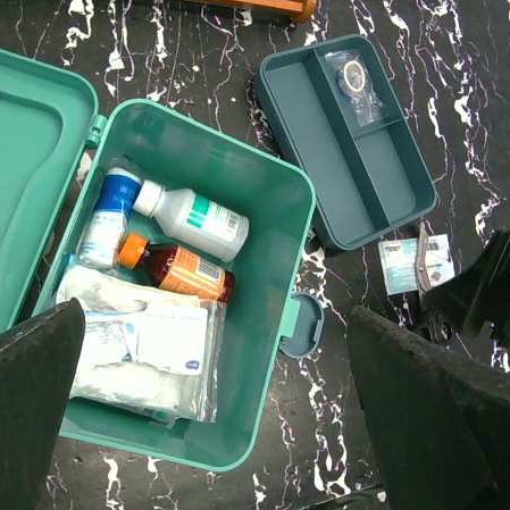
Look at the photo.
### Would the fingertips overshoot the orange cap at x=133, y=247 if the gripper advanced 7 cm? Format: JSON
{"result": false}

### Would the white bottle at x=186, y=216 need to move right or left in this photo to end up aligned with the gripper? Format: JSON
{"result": "right"}

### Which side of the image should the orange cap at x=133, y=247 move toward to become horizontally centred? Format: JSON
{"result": "right"}

